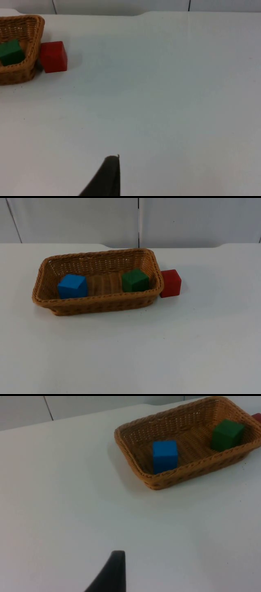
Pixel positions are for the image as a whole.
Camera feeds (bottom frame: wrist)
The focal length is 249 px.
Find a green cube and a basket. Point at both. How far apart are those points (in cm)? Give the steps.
Green cube: at (227, 434), depth: about 52.3 cm
Basket: at (162, 479), depth: about 46.5 cm
Difference across the image: about 17.1 cm
Depth difference = 52.3 - 46.5 = 5.8 cm
Total distance = sqrt(difference across the image^2 + depth difference^2) = sqrt(17.1^2 + 5.8^2) = 18.1 cm
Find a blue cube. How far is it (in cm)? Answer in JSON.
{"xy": [165, 455], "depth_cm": 49.9}
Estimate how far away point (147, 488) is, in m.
0.530
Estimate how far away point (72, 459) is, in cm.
61.0
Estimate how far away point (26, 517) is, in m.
0.504
